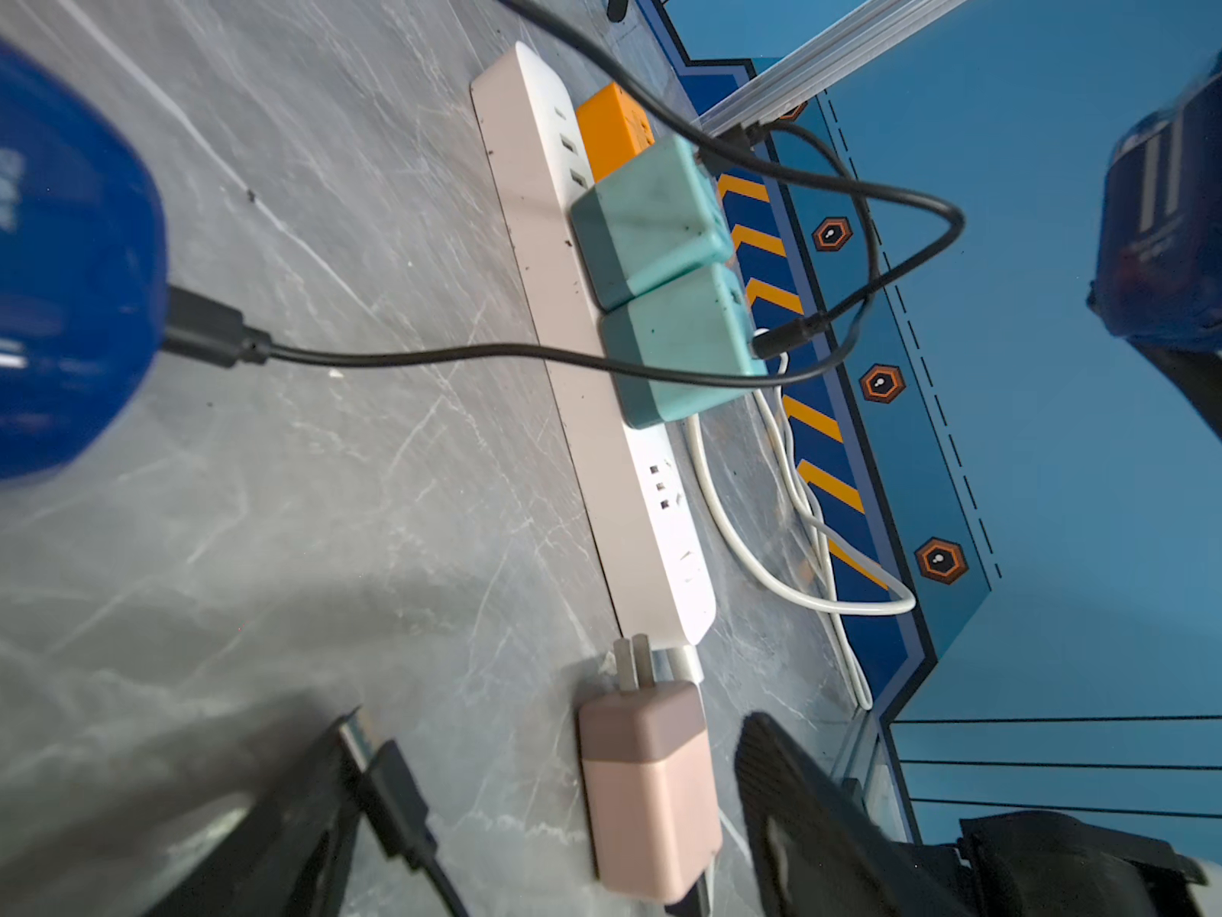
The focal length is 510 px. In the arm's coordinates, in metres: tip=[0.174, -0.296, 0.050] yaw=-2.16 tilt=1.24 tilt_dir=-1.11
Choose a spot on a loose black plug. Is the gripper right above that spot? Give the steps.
Loose black plug: pixel (396, 794)
Spot straight below the gripper: (422, 743)
Gap right in the picture ≈ -0.017 m
Gap up in the picture ≈ -0.008 m
Picture right, in the arm's axes = (cos(yaw), sin(yaw)) = (cos(-2.16), sin(-2.16)) = (-0.556, -0.831)
Picture up, in the arm's axes = (-sin(yaw), cos(yaw)) = (0.831, -0.556)
Move = gap right × picture right + gap up × picture up = -0.017 × (-0.556, -0.831) + (-0.008) × (0.831, -0.556) = (0.003, 0.019) m
Target = tip + move = (0.174, -0.296) + (0.003, 0.019) = (0.177, -0.277) m
Distance to move = √(0.003² + 0.019²) = 0.019 m
Lined up (within 0.02 m)? 0.019 < 0.02, so yes
